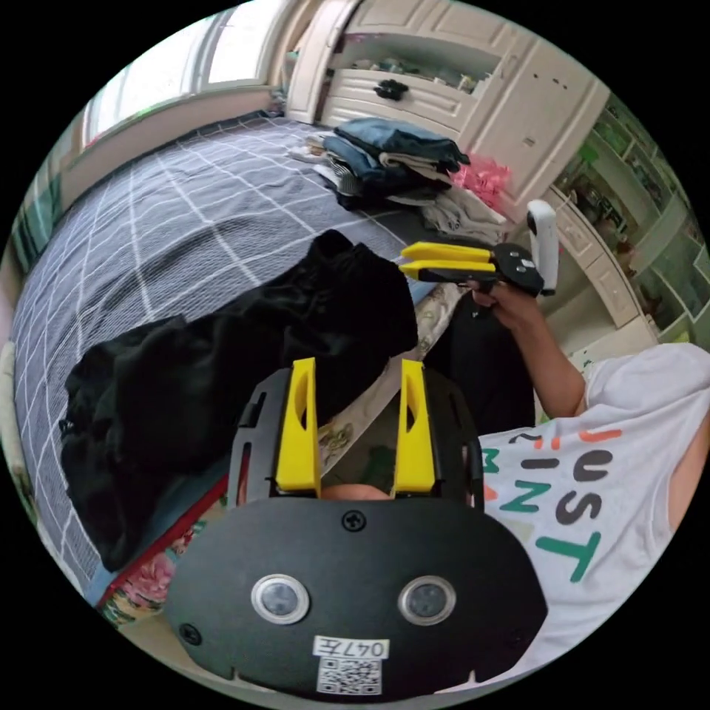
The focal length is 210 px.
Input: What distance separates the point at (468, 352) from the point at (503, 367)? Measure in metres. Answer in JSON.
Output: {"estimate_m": 0.077}
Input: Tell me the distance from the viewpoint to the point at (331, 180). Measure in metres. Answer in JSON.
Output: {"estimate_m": 0.487}
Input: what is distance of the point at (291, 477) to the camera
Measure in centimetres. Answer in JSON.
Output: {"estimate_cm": 6.3}
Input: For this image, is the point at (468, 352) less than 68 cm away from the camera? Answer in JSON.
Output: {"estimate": true}
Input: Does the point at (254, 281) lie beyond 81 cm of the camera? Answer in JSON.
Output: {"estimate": false}
